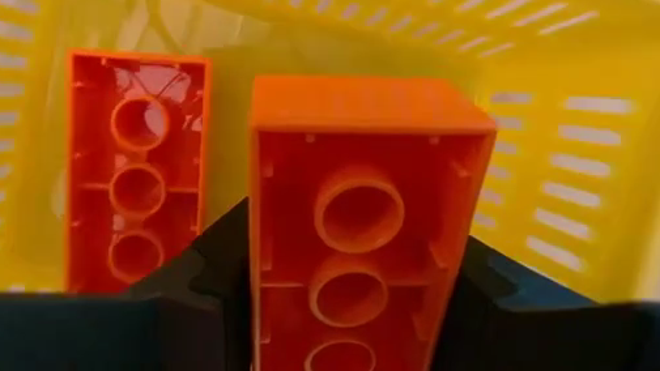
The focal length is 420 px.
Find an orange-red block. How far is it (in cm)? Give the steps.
Pixel: (371, 146)
Edge pixels: (251, 223), (468, 225)
Size in pixels = √((468 - 251)² + (225 - 223)²) = 217 px
Real size ≈ 3.2 cm
Distance = focal length · real size / size in pixels = 420 · 3.2 / 217 = 6.2 cm
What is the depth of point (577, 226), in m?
0.105
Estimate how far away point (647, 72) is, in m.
0.091
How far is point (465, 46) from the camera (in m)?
0.126
